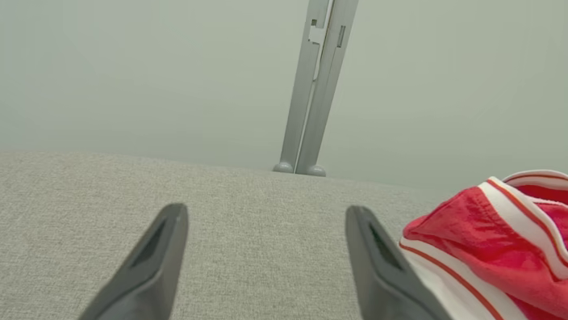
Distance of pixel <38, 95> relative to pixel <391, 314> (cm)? Approx. 77.5 cm
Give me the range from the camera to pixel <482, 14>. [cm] Approx. 70.4 cm
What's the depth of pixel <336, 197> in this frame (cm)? Approx. 42.2 cm
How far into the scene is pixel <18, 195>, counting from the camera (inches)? Approx. 12.9 in
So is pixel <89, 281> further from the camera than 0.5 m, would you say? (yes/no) No
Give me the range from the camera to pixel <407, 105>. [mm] Approx. 759 mm
